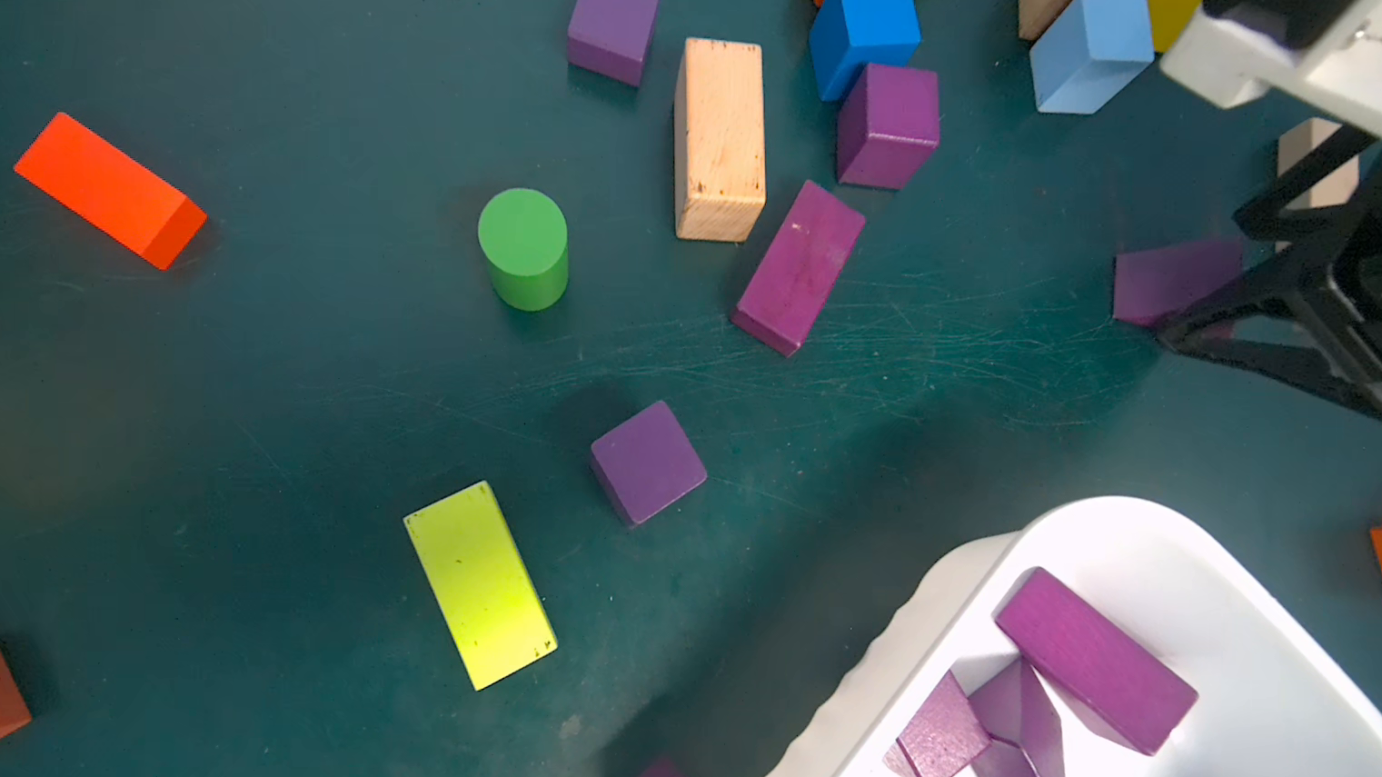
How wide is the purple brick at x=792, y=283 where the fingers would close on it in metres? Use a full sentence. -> The true width of the purple brick at x=792, y=283 is 0.03 m.
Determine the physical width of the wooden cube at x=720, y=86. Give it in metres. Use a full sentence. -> Side to side, the width of the wooden cube at x=720, y=86 is about 0.03 m.
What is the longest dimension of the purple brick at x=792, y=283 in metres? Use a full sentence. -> Tip to tip, the purple brick at x=792, y=283 measures about 0.06 m.
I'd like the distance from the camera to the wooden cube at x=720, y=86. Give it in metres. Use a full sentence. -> The depth of the wooden cube at x=720, y=86 is 0.22 m.
